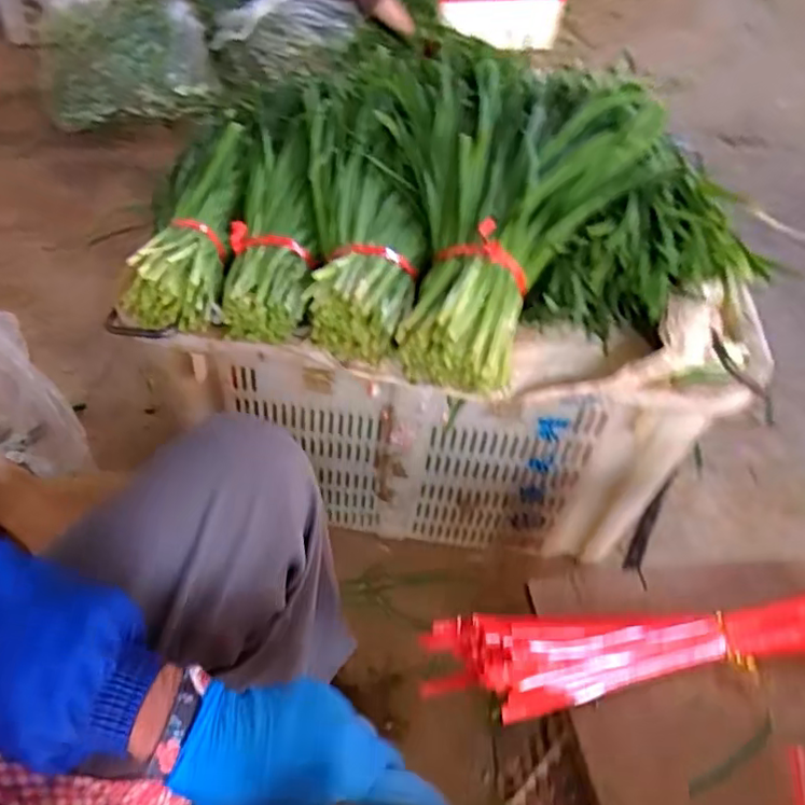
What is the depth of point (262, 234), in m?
0.69
